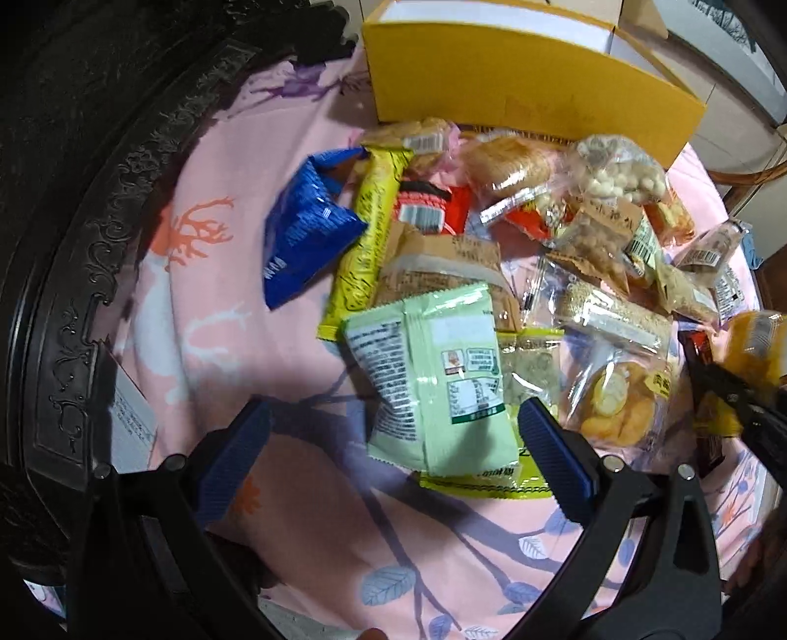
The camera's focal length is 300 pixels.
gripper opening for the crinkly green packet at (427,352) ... 61 mm
